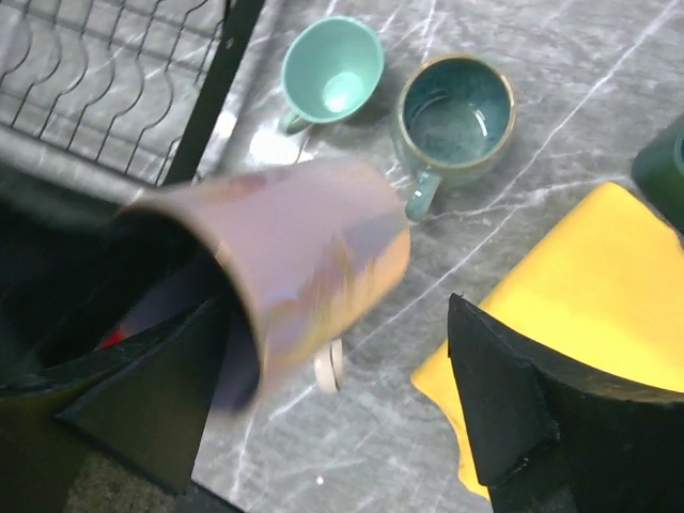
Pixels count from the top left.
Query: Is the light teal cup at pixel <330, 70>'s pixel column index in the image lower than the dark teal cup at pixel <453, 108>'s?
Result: Yes
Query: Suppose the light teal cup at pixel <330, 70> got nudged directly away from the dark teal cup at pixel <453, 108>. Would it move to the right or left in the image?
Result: Left
